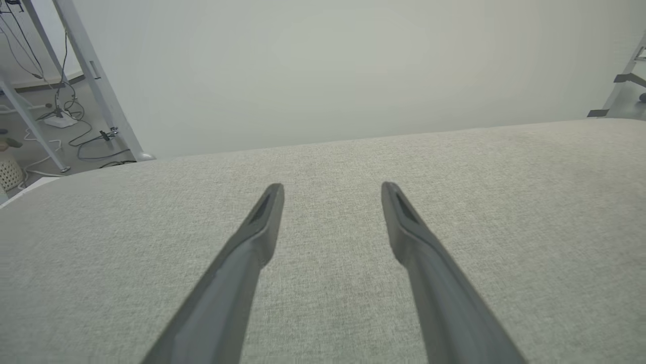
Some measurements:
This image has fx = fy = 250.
Find the depth of the surface at 78,170.
=> 1026 mm
What is the depth value of the surface at 494,42?
=> 486 mm
Depth of the surface at 398,275 from the viewer?
=> 170 mm
How long would a straight line from the surface at 279,51 to the surface at 398,275 be?
=> 452 mm
Checking: how far is the surface at 259,21 from my camera right now?
=> 441 mm
Which has the larger depth value, the surface at 202,160 or the surface at 279,51?
=> The surface at 279,51
Say the depth of the surface at 214,96.
=> 517 mm
How much is the distance from the surface at 202,160 to the surface at 78,170?
=> 1133 mm
